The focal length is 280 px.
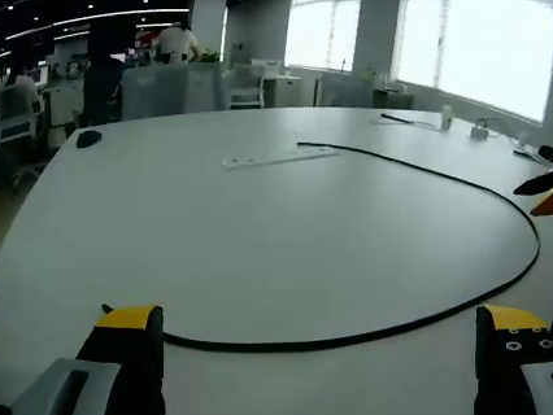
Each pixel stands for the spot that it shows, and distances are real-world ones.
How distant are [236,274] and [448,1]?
3.114 meters

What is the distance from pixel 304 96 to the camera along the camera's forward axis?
3.641m

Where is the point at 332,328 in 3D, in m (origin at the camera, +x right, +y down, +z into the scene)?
(0.048, 0.113, 0.232)

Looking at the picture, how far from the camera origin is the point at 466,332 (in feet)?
0.677

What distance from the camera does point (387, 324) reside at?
23.1 centimetres

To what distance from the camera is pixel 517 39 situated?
1312 mm

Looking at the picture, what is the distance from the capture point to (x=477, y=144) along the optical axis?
3.124ft

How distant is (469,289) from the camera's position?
0.258 m

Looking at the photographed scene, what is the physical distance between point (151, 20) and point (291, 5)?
398.9cm

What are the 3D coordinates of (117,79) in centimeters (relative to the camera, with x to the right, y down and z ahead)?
(-146.7, -107.8, 195.9)

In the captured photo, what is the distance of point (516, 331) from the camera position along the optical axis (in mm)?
63

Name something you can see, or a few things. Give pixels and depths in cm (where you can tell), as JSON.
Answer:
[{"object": "black cable", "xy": [418, 322]}, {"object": "white table", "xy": [290, 225], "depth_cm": 38.2}]

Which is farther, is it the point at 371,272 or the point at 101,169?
the point at 101,169

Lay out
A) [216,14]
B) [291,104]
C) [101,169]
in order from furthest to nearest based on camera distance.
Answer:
[216,14] > [291,104] > [101,169]

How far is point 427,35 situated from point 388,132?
89.95 inches

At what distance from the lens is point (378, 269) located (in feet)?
0.993

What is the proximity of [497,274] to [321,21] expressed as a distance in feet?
14.516

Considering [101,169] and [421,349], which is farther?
[101,169]
